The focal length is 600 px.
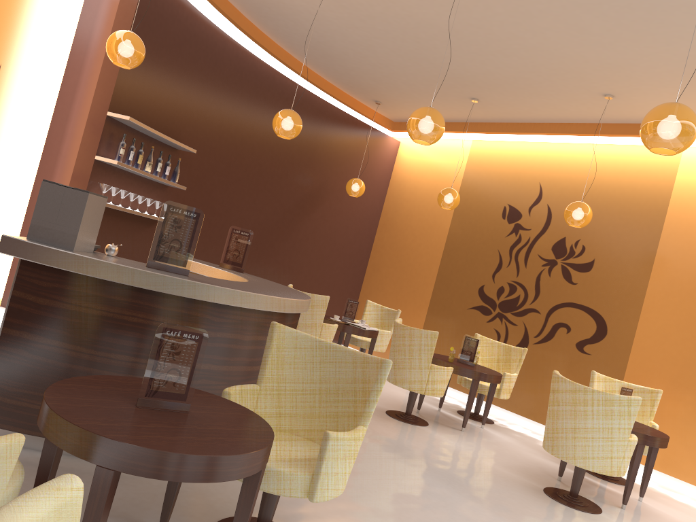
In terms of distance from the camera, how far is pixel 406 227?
10.1 metres

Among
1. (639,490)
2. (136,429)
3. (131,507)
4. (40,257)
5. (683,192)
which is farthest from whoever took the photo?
(683,192)

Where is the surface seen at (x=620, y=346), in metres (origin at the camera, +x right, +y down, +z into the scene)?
(3.32, 1.05, 7.33)

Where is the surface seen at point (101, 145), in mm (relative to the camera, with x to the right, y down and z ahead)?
(-2420, -1138, 5920)

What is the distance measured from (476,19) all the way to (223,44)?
10.6ft

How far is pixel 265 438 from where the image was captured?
2.33m

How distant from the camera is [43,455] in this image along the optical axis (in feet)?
7.75

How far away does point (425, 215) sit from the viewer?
9867 millimetres

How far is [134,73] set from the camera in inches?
241

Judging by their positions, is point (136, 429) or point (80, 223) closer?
point (136, 429)

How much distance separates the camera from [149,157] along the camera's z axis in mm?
6484

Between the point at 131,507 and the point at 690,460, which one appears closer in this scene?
the point at 131,507

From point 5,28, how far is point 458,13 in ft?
13.4

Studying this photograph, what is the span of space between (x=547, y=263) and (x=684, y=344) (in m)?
1.98

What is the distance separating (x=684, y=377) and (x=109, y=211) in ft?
21.5

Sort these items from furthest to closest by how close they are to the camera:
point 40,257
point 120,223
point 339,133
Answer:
1. point 339,133
2. point 120,223
3. point 40,257

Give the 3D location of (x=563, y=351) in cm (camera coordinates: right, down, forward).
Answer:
(279, 118, 782)

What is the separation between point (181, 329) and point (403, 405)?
5.20 metres

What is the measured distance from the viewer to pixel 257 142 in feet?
27.3

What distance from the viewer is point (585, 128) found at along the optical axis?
7734 mm

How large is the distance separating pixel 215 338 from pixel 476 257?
6046mm

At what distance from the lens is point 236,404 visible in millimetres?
2694

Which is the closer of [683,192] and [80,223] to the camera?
[80,223]
